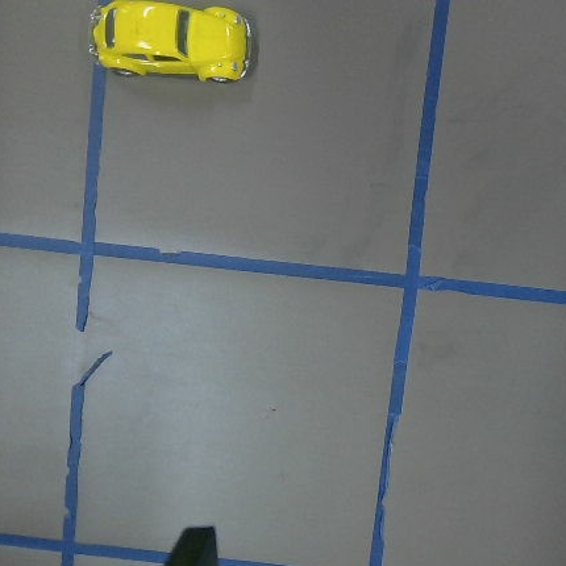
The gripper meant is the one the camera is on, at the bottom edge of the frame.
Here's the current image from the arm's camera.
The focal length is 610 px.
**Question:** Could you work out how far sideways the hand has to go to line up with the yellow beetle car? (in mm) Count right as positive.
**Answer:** -159

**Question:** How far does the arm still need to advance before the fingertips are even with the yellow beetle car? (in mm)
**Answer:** 272

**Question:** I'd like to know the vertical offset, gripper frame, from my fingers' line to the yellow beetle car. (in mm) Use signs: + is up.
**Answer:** 221

